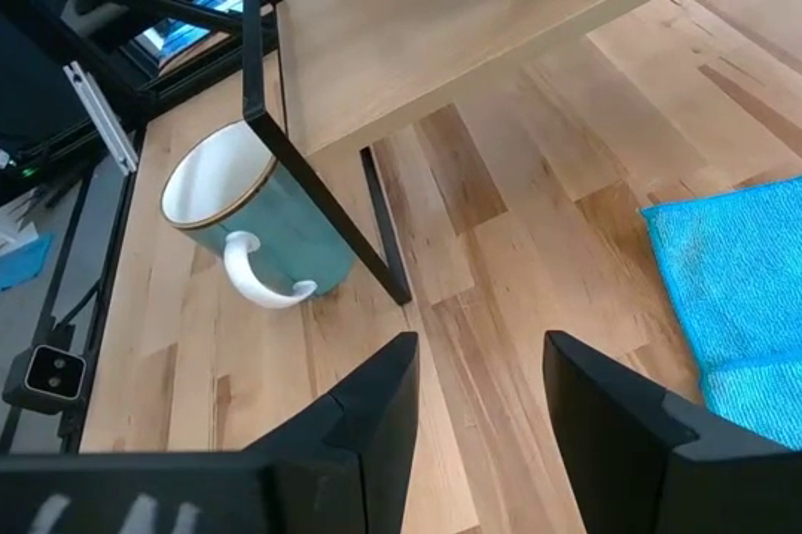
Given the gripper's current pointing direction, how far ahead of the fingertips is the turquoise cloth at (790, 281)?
5.8 inches

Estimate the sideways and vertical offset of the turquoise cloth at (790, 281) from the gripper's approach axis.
7.1 inches right and 1.7 inches down

